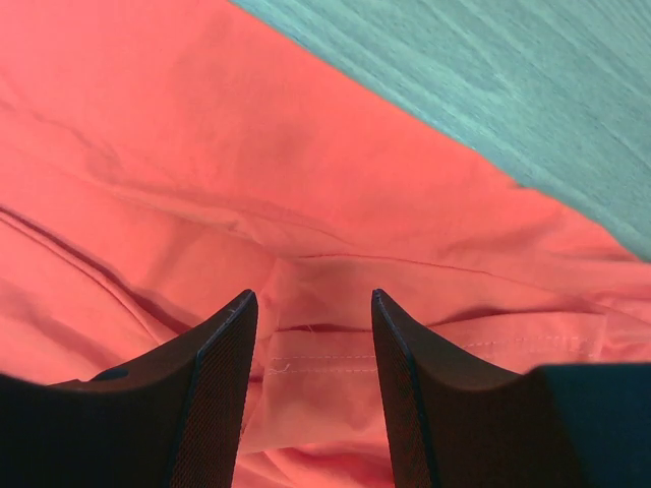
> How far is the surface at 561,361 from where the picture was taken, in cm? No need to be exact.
About 19 centimetres.
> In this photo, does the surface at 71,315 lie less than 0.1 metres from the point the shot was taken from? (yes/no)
No.
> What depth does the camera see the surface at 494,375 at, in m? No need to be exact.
About 0.07 metres.
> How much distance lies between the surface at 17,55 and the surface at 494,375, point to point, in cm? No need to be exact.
About 21 centimetres.
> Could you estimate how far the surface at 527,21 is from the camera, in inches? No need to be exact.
About 7 inches.
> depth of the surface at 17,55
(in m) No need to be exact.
About 0.17 metres.
